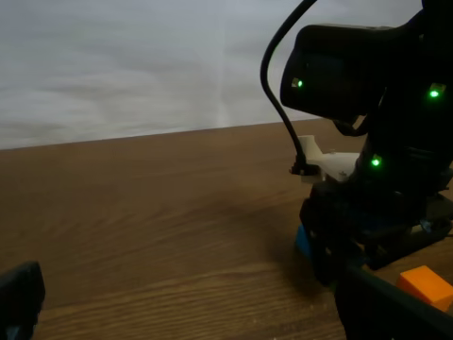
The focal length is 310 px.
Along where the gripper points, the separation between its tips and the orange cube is 107 mm.
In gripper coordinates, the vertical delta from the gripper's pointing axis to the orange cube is 109 mm down.
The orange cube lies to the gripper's right.
